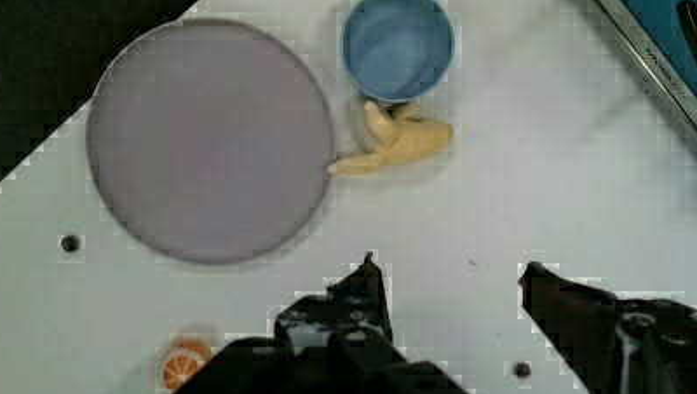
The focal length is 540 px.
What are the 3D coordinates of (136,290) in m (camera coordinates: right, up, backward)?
(-0.217, -0.096, -0.556)

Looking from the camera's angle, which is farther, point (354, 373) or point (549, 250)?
point (549, 250)

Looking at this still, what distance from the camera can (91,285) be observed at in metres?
0.56

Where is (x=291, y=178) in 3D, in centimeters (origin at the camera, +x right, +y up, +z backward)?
(-5.8, 1.9, -54.6)

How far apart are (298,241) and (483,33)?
0.29m

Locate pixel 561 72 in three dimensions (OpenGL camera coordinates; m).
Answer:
(0.225, 0.131, -0.564)

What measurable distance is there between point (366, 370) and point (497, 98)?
51.2 cm

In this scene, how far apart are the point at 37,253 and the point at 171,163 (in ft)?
0.56

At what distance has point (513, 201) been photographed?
1.840 feet

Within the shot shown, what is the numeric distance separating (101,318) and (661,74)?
2.036 feet

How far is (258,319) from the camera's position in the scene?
55.5 centimetres

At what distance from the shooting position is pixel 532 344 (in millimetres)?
555

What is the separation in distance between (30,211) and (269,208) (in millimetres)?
247

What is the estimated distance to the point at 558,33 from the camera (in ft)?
1.85

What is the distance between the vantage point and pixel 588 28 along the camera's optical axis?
1.853ft

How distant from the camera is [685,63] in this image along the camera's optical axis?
51.9 cm

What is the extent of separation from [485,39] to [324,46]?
0.555 feet

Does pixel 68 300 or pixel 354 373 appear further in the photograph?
pixel 68 300

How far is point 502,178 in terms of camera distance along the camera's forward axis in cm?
56.2

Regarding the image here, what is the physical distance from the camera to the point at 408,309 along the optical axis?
1.823 ft

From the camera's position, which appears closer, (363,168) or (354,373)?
(354,373)
